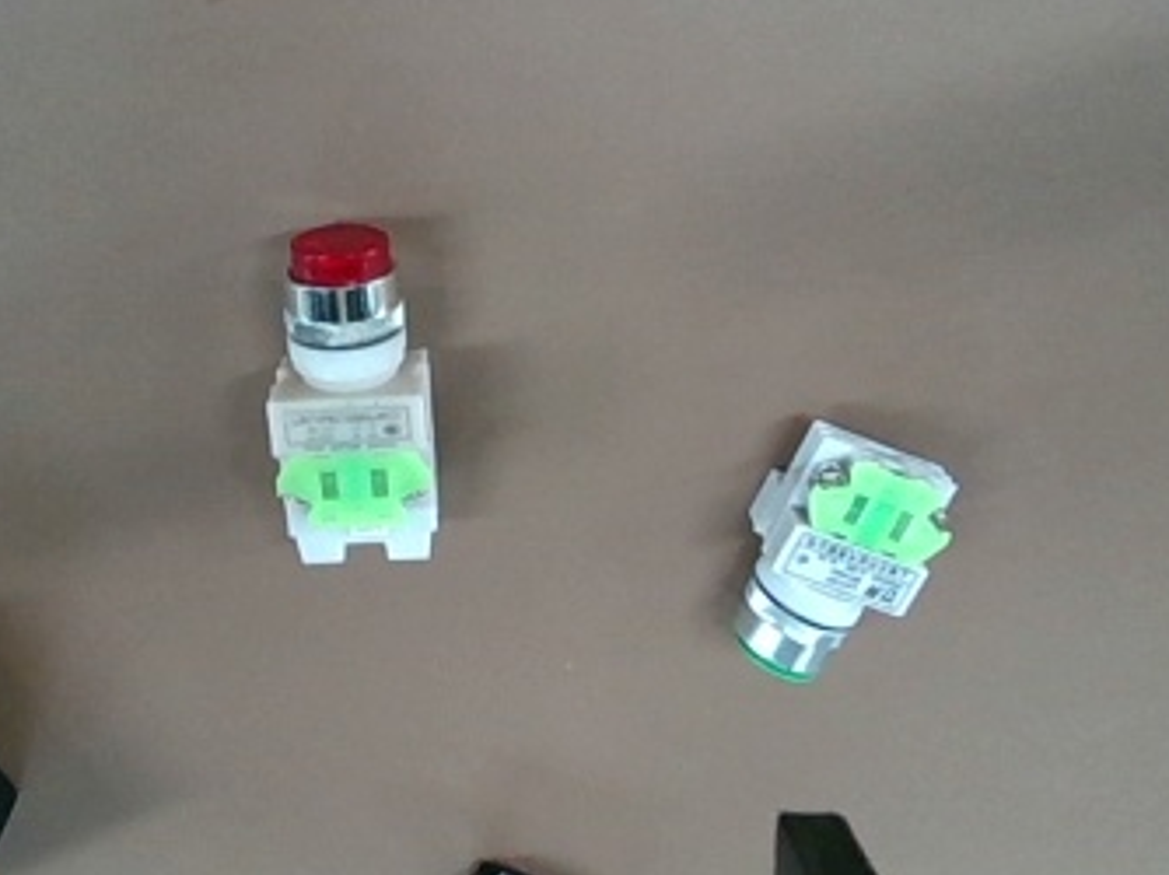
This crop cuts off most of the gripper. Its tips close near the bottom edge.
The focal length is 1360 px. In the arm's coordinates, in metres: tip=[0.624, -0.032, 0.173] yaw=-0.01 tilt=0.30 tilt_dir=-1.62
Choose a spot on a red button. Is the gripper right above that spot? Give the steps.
Red button: pixel (344, 407)
Spot straight below the gripper: (432, 306)
Offset right in the image ≈ -0.019 m
Offset up in the image ≈ -0.014 m
Image right, in the arm's axes = (cos(yaw), sin(yaw)) = (cos(-0.01), sin(-0.01)) = (1.000, -0.010)
Image up, in the arm's axes = (-sin(yaw), cos(yaw)) = (0.010, 1.000)
Move = offset right × image right + offset up × image up = -0.019 × (1.000, -0.010) + (-0.014) × (0.010, 1.000) = (-0.019, -0.014) m
Target = tip + move = (0.624, -0.032) + (-0.019, -0.014) = (0.605, -0.046) m
Length of the move = √((-0.019)² + (-0.014)²) = 0.024 m
Lined up (within 0.02 m)? 0.024 ≥ 0.02, so no
